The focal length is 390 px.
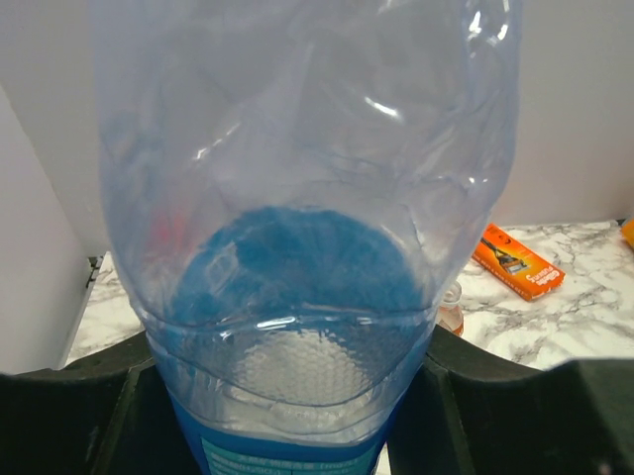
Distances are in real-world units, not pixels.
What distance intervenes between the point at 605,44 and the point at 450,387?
0.76 meters

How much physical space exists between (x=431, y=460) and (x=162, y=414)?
54 millimetres

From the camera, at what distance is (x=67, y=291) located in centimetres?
65.2

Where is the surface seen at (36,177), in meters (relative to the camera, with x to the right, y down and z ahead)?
(-0.431, -0.098, 0.583)

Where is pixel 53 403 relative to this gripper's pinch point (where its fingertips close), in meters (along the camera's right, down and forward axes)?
(-0.026, 0.001, -0.102)

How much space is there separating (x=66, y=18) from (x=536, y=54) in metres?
0.66

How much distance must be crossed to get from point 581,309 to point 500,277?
14.5 cm

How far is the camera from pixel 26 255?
1.794ft

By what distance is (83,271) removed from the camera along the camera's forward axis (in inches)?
28.15

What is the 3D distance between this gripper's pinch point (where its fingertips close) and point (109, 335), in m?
0.56

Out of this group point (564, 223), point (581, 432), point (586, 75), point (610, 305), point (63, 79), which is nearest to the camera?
point (581, 432)

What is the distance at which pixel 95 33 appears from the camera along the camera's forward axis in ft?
1.59

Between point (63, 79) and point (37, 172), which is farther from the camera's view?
point (37, 172)

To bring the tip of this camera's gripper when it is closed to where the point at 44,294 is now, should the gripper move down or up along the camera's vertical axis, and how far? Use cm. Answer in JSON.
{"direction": "down", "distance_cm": 6.1}

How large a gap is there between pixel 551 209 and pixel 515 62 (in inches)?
14.90

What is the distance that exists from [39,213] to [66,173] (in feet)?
0.25

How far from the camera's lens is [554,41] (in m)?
0.58

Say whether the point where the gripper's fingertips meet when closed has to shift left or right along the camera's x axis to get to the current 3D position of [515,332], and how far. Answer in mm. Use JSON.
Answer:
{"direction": "right", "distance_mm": 333}

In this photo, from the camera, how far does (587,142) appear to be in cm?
72.6

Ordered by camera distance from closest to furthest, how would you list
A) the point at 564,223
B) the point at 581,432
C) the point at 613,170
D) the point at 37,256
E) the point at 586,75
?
the point at 581,432 → the point at 37,256 → the point at 586,75 → the point at 613,170 → the point at 564,223

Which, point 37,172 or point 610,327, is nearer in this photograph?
point 37,172

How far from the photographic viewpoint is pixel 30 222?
56.2 cm

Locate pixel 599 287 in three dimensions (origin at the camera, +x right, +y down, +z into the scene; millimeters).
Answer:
(533, 86, 730)

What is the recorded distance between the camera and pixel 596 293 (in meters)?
0.72

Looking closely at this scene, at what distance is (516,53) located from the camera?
58.9 cm

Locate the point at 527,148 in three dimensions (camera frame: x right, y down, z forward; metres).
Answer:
(0.387, -0.174, 0.718)

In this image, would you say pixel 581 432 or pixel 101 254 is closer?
pixel 581 432
